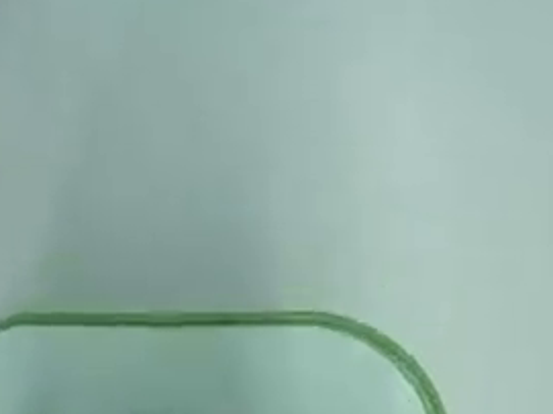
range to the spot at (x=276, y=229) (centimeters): 17
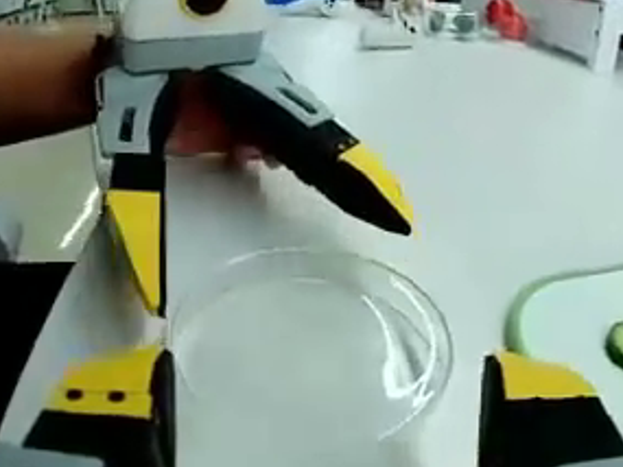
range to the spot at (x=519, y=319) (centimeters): 19
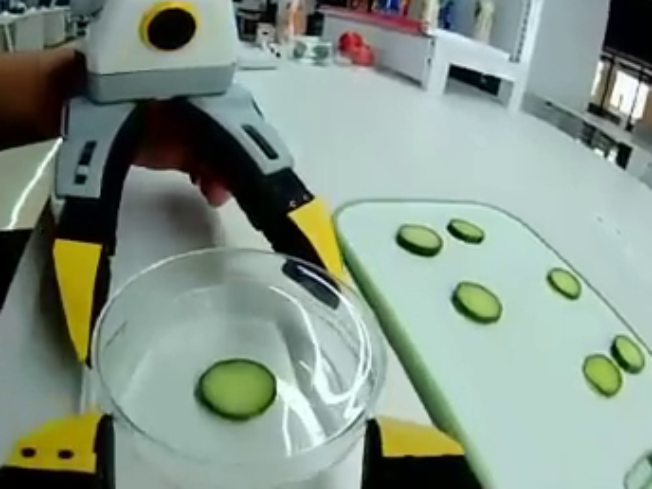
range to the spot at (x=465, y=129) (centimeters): 65
